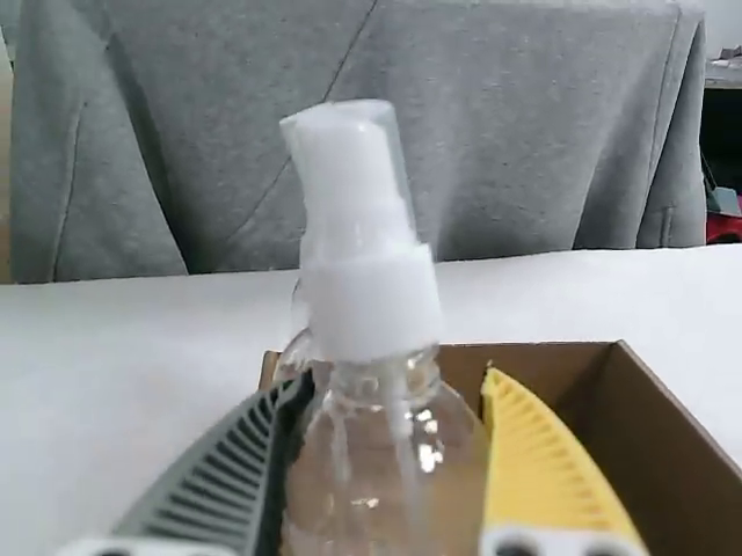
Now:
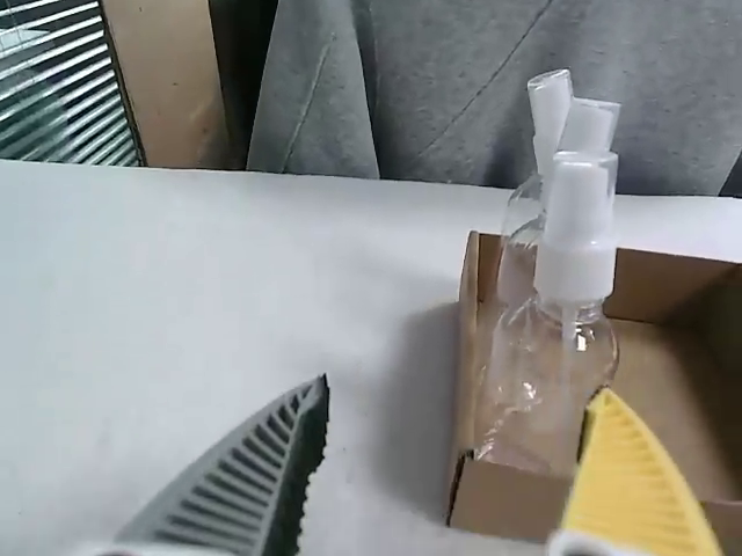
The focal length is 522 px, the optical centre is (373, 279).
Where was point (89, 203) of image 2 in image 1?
out of view
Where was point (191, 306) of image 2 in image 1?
out of view
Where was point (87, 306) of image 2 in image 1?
out of view
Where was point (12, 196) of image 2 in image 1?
out of view
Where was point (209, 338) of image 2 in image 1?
out of view
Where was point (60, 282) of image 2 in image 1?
out of view
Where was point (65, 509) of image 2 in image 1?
out of view
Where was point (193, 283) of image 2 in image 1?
out of view
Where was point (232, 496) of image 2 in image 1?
on the gripper
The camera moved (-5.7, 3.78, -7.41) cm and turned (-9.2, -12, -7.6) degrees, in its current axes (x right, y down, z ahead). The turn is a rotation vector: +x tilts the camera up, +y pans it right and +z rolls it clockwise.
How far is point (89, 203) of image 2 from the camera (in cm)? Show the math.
In image 1: out of view, so can't triangulate
Depth by eye ≈ 44.4 cm
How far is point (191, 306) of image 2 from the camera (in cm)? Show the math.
In image 1: out of view, so can't triangulate
Depth by eye ≈ 33.8 cm
